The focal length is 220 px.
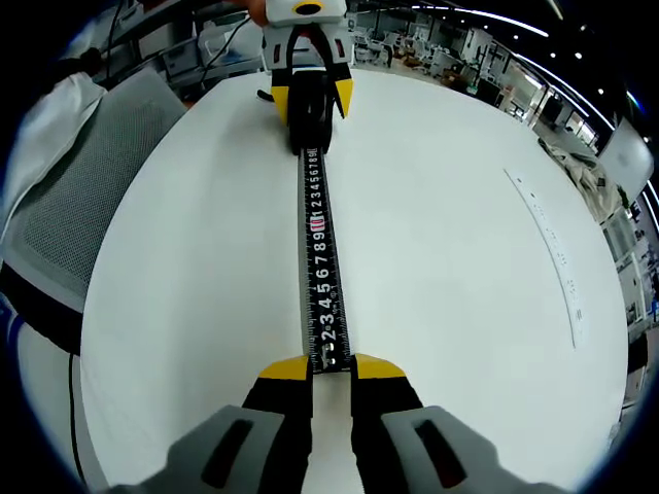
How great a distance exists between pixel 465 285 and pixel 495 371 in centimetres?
8.1

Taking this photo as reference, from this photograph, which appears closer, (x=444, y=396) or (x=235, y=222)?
(x=444, y=396)

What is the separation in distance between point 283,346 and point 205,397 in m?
0.071

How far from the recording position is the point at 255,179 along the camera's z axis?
0.198 meters

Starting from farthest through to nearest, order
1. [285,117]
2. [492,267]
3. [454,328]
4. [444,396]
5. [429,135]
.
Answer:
1. [429,135]
2. [285,117]
3. [492,267]
4. [454,328]
5. [444,396]

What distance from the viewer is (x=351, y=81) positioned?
0.184m

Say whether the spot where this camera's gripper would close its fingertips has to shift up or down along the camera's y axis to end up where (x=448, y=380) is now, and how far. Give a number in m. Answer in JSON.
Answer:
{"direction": "down", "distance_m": 0.029}

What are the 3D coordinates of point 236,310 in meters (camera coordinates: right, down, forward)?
(-0.068, 0.039, 0.138)

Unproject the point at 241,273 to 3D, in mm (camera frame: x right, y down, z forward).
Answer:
(-68, 14, 151)

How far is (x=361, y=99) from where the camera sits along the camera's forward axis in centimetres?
31.7

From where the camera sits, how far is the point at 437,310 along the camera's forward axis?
5.77 inches

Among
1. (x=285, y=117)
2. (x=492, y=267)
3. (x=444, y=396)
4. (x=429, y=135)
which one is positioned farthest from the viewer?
(x=429, y=135)

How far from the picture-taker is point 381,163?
0.724ft

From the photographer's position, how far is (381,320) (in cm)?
14.2

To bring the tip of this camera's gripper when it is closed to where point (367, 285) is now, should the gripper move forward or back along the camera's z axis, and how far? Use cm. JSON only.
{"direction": "forward", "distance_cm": 2.8}

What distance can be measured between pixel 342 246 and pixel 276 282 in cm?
5.6

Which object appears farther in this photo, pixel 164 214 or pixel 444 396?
pixel 164 214

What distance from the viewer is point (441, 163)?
23.5 centimetres

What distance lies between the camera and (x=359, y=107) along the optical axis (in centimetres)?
29.5

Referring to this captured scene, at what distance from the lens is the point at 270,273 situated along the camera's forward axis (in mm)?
153

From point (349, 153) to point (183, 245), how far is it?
0.633 ft

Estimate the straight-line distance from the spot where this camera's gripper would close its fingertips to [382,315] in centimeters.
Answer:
4.0

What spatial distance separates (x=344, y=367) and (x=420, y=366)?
0.057 meters

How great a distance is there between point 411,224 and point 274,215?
118 millimetres

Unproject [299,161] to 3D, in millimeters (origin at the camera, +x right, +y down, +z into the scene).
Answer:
(-35, -95, 207)

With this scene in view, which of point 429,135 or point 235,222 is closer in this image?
point 235,222

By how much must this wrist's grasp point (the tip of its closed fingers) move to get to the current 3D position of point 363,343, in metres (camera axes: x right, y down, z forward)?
(0.016, -0.003, 0.008)
